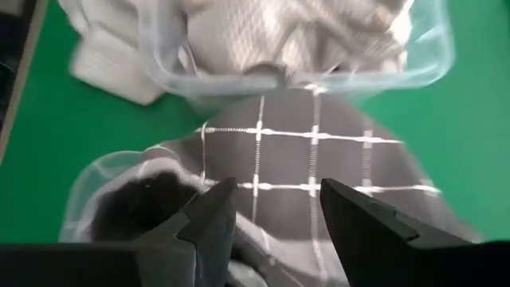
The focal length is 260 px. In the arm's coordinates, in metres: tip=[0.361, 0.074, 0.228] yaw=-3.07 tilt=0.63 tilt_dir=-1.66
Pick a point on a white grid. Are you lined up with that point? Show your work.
White grid: at (319, 167)
Where the gripper would land, going straight down: (264, 196)
Offset right in the picture ≈ 0.037 m
Offset up in the picture ≈ 0.020 m
Picture right, in the arm's axes = (cos(yaw), sin(yaw)) = (cos(-3.07), sin(-3.07)) = (-0.997, -0.072)
Picture up, in the arm's axes = (-sin(yaw), cos(yaw)) = (0.072, -0.997)
Move = offset right * picture right + offset up * picture up = 0.037 * (-0.997, -0.072) + 0.020 * (0.072, -0.997) = (-0.035, -0.023) m
New position = tip + move = (0.361, 0.074) + (-0.035, -0.023) = (0.326, 0.051) m
Length of the move = sqrt((-0.035)^2 + (-0.023)^2) = 0.042 m
Lined up (within 0.02 m)? 0.042 >= 0.02, so no
